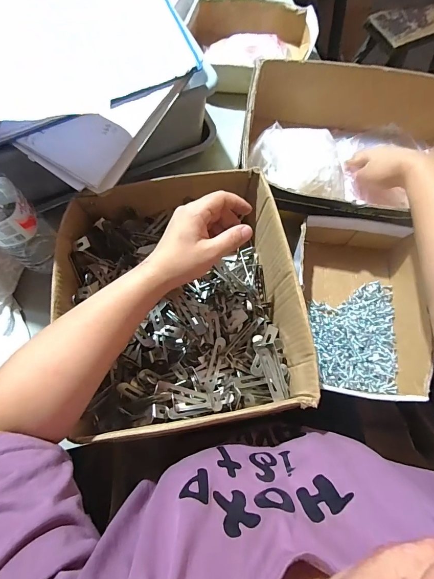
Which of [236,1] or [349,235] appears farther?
[236,1]

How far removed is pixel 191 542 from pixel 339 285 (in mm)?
396

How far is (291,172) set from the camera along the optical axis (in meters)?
0.52

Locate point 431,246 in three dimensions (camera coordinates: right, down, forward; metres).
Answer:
(0.240, -0.047, 0.359)

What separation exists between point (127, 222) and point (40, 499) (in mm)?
338

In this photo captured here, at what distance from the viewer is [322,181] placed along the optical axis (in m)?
0.48

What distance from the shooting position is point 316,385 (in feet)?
1.06

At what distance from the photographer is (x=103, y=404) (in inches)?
14.11

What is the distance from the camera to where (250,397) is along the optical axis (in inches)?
14.32

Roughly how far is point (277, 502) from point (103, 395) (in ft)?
0.72

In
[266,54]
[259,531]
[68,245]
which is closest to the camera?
[259,531]

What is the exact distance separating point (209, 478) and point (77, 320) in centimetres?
19.1

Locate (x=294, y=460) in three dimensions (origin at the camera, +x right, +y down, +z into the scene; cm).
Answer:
(8.0, 17.8, 32.0)

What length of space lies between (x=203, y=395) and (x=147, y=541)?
170 mm

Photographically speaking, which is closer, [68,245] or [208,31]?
[68,245]

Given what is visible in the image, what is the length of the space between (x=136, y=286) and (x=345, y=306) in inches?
12.81

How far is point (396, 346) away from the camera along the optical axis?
45.8cm

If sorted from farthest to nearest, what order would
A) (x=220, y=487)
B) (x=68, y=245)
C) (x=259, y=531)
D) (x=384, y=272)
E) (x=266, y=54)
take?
(x=266, y=54), (x=384, y=272), (x=68, y=245), (x=220, y=487), (x=259, y=531)

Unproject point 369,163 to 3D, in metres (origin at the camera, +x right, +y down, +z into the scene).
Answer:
(0.218, -0.179, 0.459)

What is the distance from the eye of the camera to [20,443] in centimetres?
24.0

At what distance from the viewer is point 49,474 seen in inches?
9.23

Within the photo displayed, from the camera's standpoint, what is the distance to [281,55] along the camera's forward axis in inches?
23.44

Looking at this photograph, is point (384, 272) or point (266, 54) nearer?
point (384, 272)
